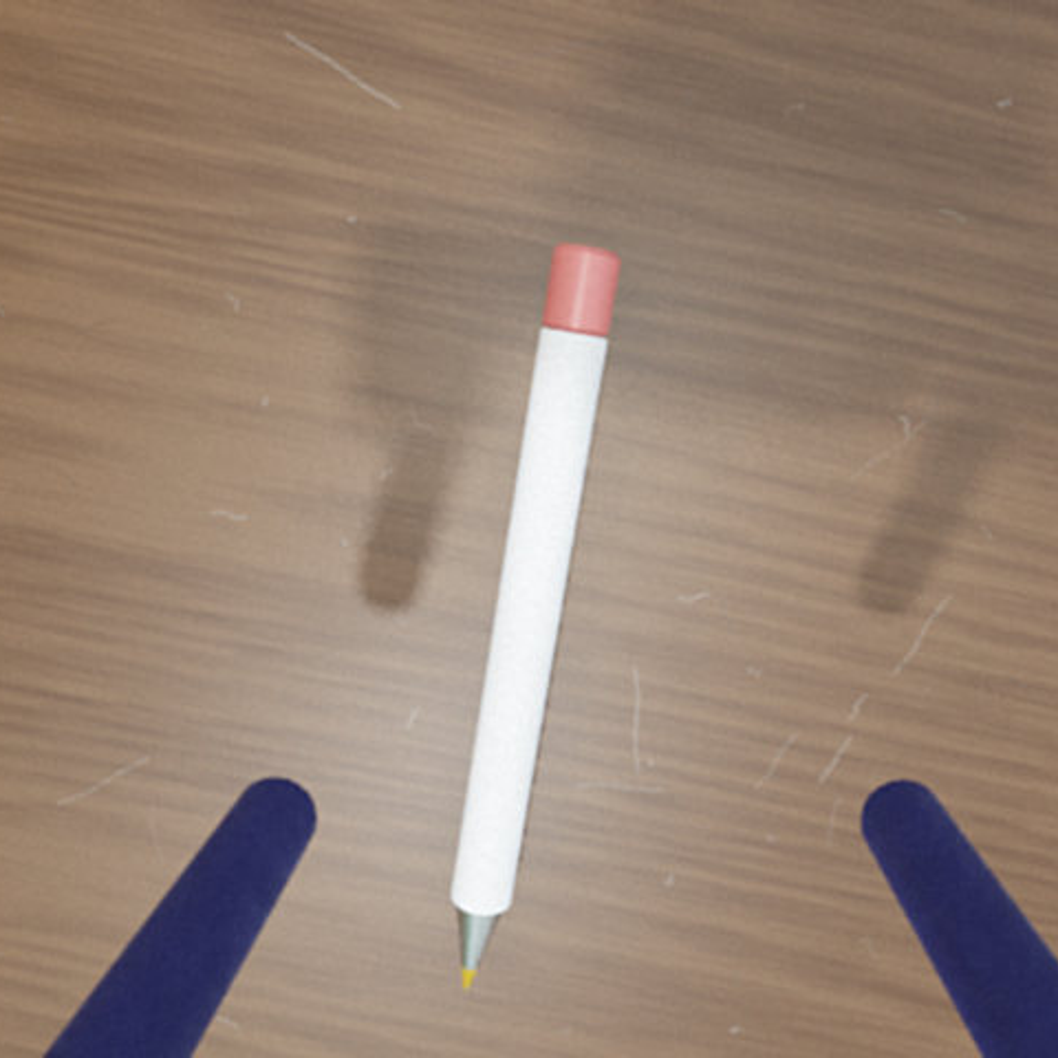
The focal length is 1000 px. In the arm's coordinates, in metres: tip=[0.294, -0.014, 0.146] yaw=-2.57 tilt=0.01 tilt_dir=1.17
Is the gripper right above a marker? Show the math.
Marker: pixel (532, 587)
Going straight down, the gripper lands at: (590, 697)
Gap right in the image ~ -0.011 m
Gap up in the image ~ 0.026 m
Image right, in the arm's axes = (cos(yaw), sin(yaw)) = (cos(-2.57), sin(-2.57)) = (-0.841, -0.541)
Image up, in the arm's axes = (-sin(yaw), cos(yaw)) = (0.541, -0.841)
Move = gap right * image right + gap up * image up = -0.011 * (-0.841, -0.541) + 0.026 * (0.541, -0.841) = (0.023, -0.016) m
Target = tip + move = (0.294, -0.014) + (0.023, -0.016) = (0.317, -0.030) m
Length of the move = sqrt(0.023**2 + (-0.016)**2) = 0.028 m
Lined up (within 0.02 m)? 0.028 >= 0.02, so no
